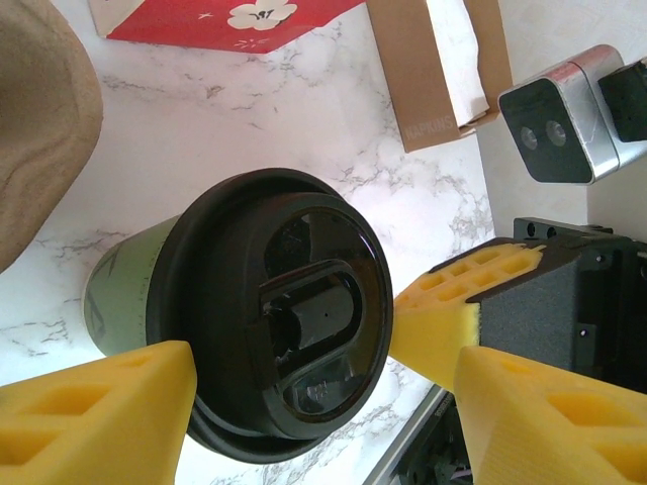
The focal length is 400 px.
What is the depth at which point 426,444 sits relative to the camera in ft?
1.221

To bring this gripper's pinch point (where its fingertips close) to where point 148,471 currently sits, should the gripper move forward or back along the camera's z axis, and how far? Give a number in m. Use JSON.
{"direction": "back", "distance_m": 0.022}

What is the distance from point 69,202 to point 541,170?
0.676 ft

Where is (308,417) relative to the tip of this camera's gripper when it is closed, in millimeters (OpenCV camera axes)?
(-5, 18, 12)

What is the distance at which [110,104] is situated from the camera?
0.628 feet

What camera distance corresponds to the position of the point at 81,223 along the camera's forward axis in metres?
0.178

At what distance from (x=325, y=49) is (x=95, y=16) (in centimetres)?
17.6

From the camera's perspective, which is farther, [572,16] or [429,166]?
[572,16]

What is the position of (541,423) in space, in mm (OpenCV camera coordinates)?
(34, 28, 60)

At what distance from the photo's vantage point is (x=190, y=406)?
0.094 meters

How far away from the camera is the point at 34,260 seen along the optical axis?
0.540ft

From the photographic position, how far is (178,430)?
0.087 metres

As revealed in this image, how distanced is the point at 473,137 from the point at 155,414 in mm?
551

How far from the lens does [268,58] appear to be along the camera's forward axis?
270mm

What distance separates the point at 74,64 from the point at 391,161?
0.295 m

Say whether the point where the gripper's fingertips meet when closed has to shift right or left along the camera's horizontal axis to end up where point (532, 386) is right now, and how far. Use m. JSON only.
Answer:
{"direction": "right", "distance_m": 0.037}

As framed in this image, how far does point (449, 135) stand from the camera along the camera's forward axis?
366mm

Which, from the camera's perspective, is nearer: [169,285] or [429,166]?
[169,285]

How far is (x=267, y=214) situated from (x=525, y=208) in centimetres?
59.8

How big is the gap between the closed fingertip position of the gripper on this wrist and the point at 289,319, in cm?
1.6

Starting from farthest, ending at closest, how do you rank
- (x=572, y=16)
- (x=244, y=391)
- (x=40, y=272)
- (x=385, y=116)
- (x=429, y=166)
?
(x=572, y=16)
(x=429, y=166)
(x=385, y=116)
(x=40, y=272)
(x=244, y=391)

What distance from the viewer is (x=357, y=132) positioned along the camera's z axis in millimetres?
342

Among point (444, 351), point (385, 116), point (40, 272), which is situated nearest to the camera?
point (444, 351)

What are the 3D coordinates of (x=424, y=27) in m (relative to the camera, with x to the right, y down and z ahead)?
(0.088, -0.184, 0.339)

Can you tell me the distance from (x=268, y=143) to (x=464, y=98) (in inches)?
12.22

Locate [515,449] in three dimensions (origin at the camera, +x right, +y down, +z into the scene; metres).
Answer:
(0.033, 0.036, 0.067)

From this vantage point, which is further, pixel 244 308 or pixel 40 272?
pixel 40 272
